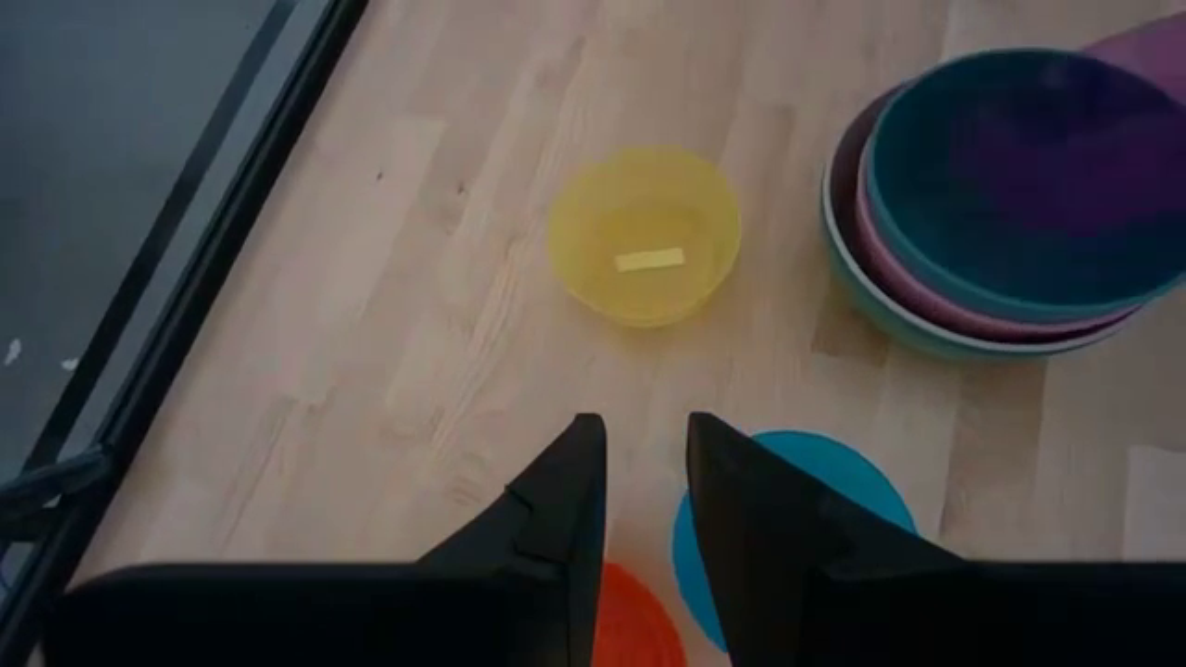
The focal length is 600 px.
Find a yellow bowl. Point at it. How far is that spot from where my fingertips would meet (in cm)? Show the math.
Where the fingertips would meet: pixel (653, 445), depth ≈ 11.0 cm
Yellow bowl: pixel (643, 228), depth ≈ 41.3 cm
Ahead = object depth - fingertip depth = 41.3 - 11.0 = 30.3 cm
Right of the fingertips ≈ 2.2 cm
Down from the fingertips ≈ -9.6 cm
Straight-line distance = sqrt(ahead^2 + right^2 + down^2) = sqrt(30.3^2 + 2.2^2 + (-9.6)^2) = 31.9 cm
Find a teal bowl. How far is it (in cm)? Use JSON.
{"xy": [1027, 169], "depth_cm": 29.1}
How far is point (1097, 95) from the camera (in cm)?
28.8
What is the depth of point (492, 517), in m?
0.068
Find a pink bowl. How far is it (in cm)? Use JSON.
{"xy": [908, 289], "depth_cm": 29.4}
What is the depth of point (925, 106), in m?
0.308
